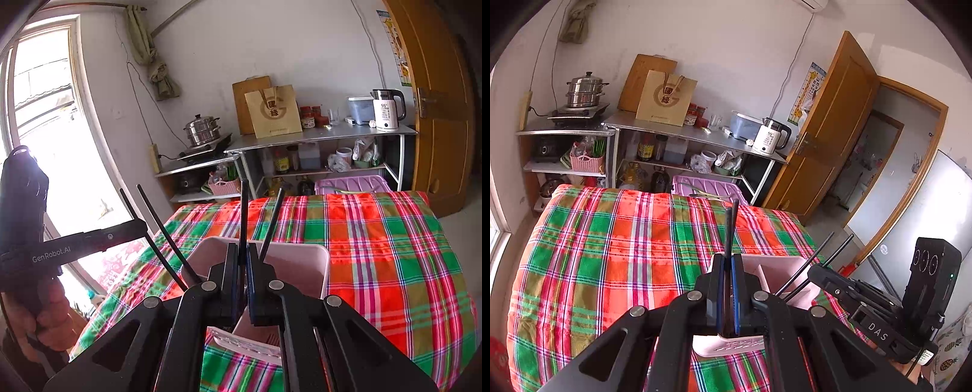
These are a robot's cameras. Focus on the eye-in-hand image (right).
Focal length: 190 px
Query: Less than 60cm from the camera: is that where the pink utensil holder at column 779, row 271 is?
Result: Yes
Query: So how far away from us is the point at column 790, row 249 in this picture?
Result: Estimated at 49.9cm.
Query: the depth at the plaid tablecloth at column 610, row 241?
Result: Close to 30.5cm.
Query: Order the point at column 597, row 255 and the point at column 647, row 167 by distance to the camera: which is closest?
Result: The point at column 597, row 255 is nearer.
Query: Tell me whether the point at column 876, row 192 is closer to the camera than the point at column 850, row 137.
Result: No
